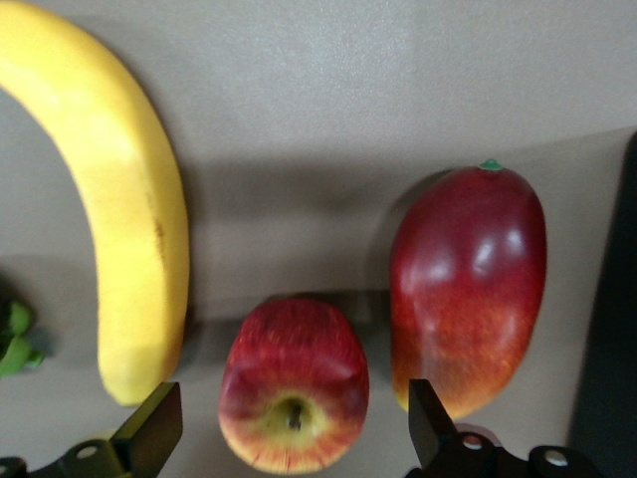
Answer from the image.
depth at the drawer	Not in the image
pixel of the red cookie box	Not found
